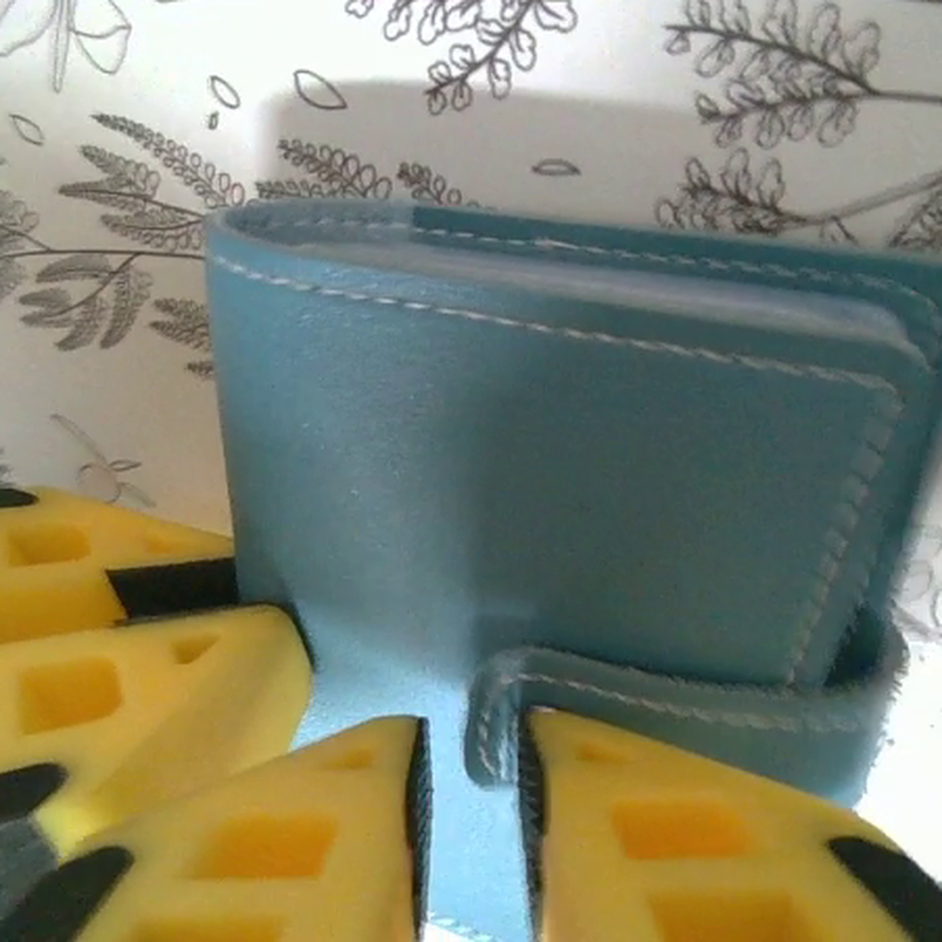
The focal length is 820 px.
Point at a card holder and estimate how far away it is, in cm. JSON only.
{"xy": [592, 471], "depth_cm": 7.8}
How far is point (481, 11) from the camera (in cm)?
8.3
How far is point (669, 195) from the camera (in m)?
0.084
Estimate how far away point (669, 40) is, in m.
0.077
